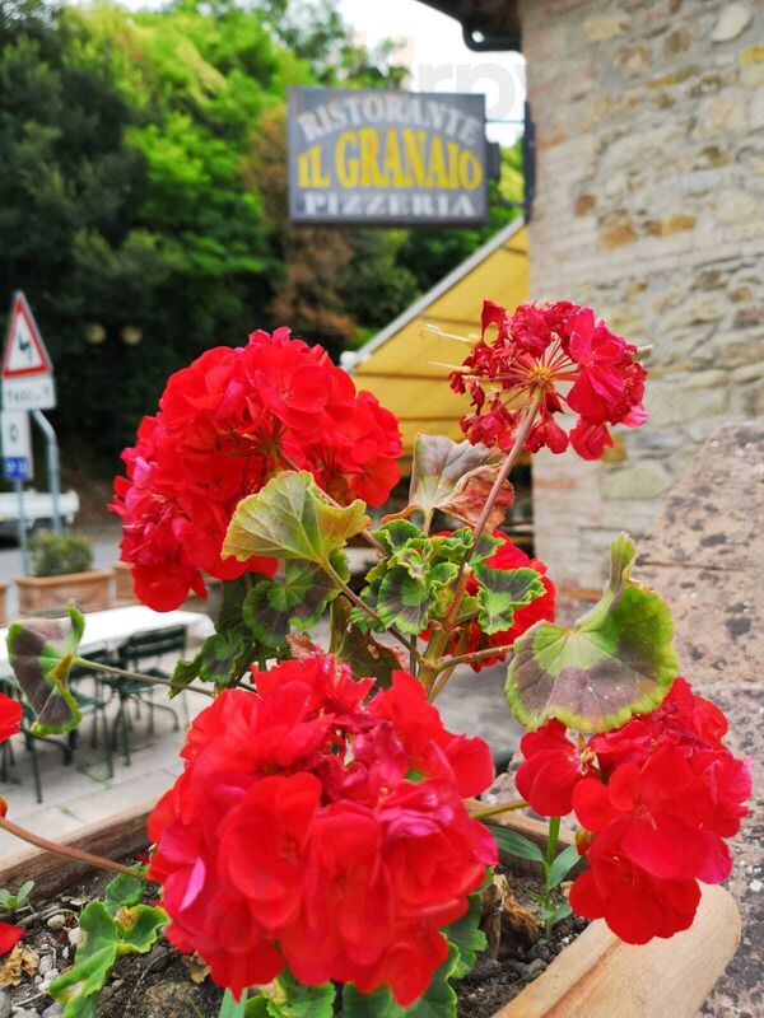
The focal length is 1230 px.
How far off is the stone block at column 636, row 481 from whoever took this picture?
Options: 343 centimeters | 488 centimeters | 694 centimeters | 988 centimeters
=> 488 centimeters
